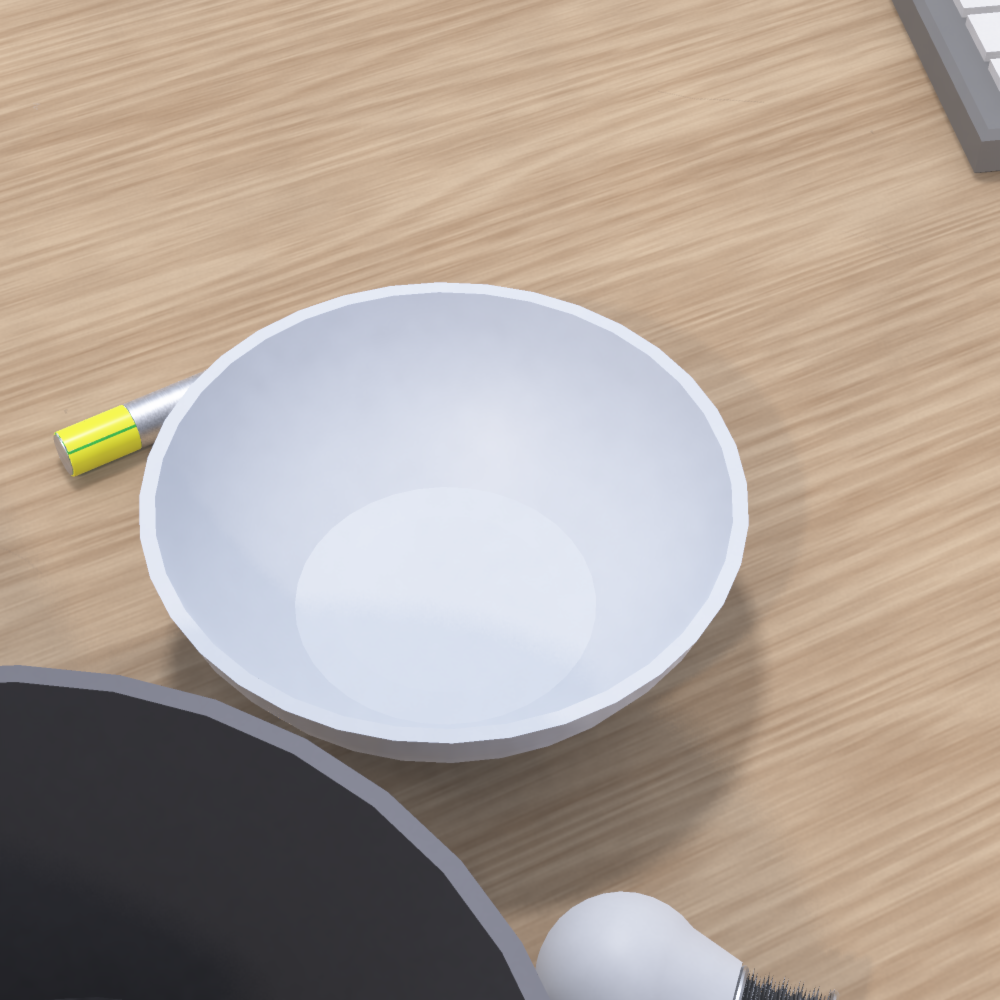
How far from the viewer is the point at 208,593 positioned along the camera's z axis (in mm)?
401

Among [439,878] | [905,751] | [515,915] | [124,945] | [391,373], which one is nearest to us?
[439,878]

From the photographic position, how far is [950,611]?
16.79 inches

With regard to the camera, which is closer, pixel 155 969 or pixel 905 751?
pixel 155 969

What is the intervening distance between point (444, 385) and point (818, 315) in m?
0.10

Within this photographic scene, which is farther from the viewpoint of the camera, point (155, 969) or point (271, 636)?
point (271, 636)

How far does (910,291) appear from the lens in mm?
490

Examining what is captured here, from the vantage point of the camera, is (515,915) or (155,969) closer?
(155,969)

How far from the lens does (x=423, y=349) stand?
0.44 meters

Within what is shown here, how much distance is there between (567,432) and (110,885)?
0.493 feet

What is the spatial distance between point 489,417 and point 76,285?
11.4 centimetres

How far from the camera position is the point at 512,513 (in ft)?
1.43

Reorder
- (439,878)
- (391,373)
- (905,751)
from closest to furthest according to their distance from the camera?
(439,878) → (905,751) → (391,373)

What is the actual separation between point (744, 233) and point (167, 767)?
250 millimetres

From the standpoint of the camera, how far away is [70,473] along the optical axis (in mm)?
445

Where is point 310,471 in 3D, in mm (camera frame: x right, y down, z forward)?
(-40, -6, 433)

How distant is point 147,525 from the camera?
15.29 inches

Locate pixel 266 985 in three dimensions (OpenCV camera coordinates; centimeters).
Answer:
(-3.9, 8.1, 34.4)

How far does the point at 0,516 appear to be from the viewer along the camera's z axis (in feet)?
1.44

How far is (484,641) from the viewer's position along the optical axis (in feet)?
1.36

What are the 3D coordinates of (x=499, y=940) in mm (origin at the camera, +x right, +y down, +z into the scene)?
(0, 58, 269)

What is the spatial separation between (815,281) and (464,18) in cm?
13.4

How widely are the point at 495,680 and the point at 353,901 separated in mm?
108
